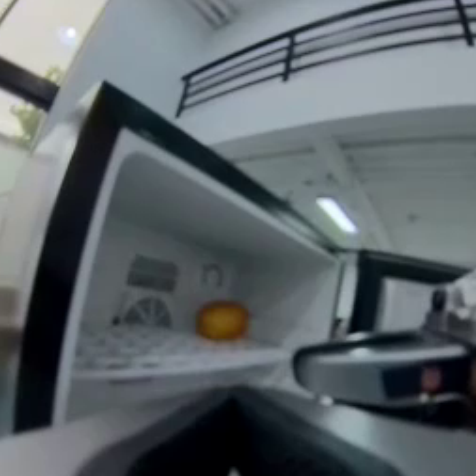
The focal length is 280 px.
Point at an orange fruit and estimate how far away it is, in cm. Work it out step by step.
Position in the image: (221, 318)
Edge pixels: (196, 320), (249, 320)
Size in the image = 249 − 196 = 53 px
Actual size ≈ 8.0 cm
Distance = focal length × actual size ÷ size in the image = 280 × 8.0 ÷ 53 = 42.3 cm
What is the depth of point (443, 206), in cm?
290.2
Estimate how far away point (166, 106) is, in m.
3.239
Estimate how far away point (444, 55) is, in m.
1.382
